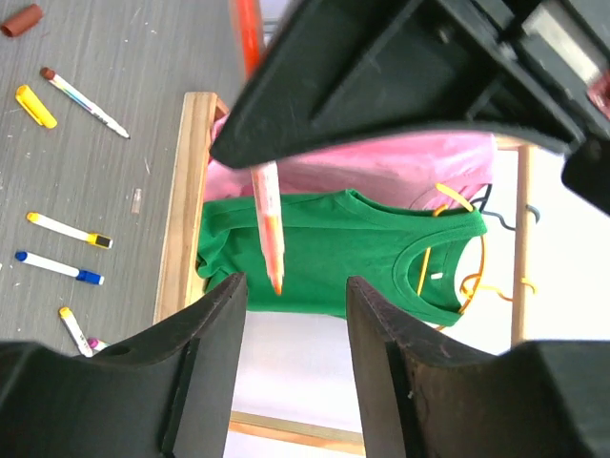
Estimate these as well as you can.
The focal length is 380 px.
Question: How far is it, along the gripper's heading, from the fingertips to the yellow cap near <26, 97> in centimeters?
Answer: approx. 22.5 cm

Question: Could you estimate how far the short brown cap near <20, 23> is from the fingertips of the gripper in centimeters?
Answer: approx. 35.9 cm

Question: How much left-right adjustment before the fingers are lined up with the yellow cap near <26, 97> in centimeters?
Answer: left by 24.5 cm

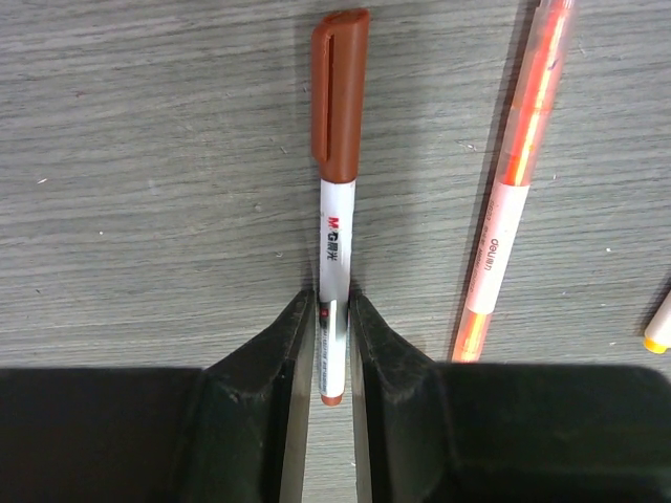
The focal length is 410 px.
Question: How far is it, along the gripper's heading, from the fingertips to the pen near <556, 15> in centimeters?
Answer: approx. 2.3 cm

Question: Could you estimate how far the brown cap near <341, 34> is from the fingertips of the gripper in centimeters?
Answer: approx. 8.8 cm

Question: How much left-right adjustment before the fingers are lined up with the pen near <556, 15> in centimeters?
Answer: right by 5.4 cm

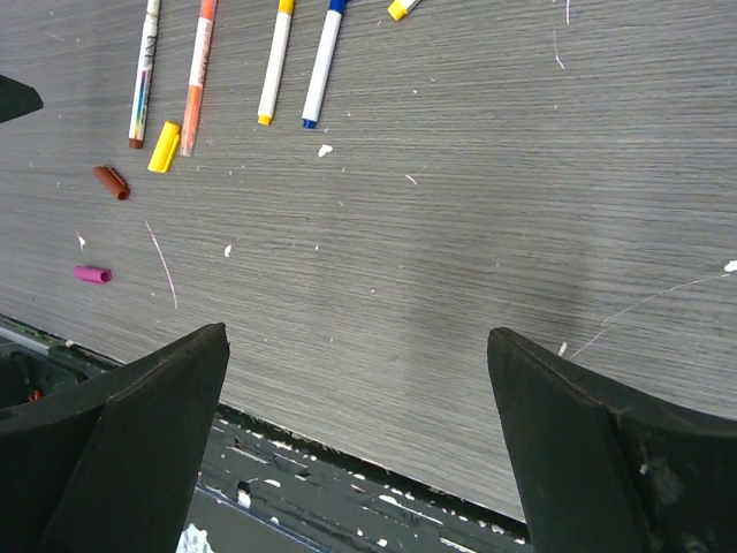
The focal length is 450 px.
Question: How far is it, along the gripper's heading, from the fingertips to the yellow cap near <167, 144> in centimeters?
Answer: approx. 22.6 cm

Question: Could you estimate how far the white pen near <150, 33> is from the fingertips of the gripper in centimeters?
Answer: approx. 34.7 cm

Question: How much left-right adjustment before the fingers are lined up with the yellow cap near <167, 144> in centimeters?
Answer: left by 15.1 cm

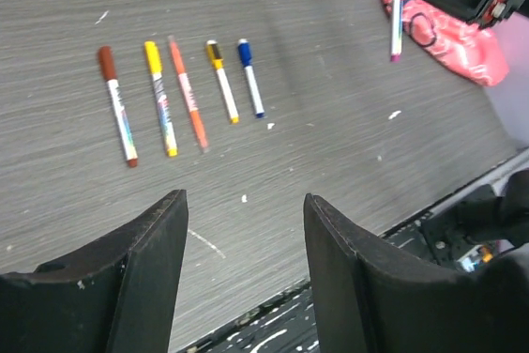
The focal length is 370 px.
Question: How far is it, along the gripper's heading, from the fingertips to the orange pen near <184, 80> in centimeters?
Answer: approx. 26.9 cm

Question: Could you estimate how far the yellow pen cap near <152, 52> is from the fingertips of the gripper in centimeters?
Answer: approx. 33.6 cm

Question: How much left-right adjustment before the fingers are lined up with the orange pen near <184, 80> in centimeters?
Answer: left by 7.8 cm

